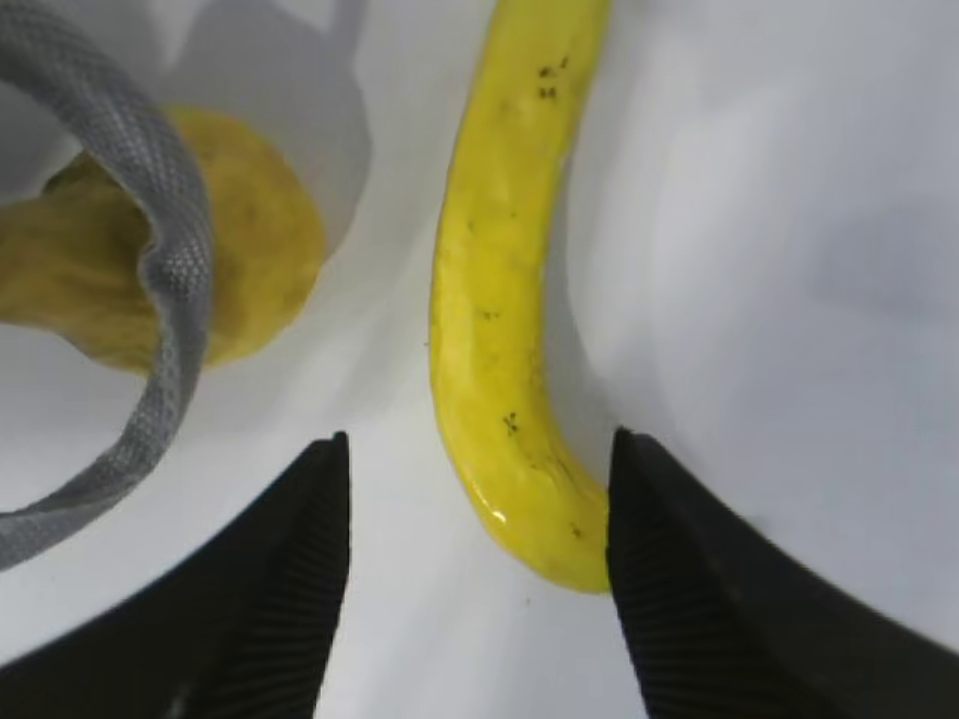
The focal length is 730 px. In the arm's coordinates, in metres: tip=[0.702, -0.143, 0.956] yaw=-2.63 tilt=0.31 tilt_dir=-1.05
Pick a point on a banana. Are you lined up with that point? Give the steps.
Banana: pixel (510, 316)
Spot straight below the gripper: (470, 376)
Offset right in the image ≈ 0.012 m
Offset up in the image ≈ 0.017 m
Image right, in the arm's axes = (cos(yaw), sin(yaw)) = (cos(-2.63), sin(-2.63)) = (-0.872, -0.490)
Image up, in the arm's axes = (-sin(yaw), cos(yaw)) = (0.490, -0.872)
Move = offset right * image right + offset up * image up = 0.012 * (-0.872, -0.490) + 0.017 * (0.490, -0.872) = (-0.002, -0.021) m
Target = tip + move = (0.702, -0.143) + (-0.002, -0.021) = (0.700, -0.164) m
Length of the move = sqrt((-0.002)^2 + (-0.021)^2) = 0.021 m
Lined up (within 0.02 m)? 0.021 >= 0.02, so no
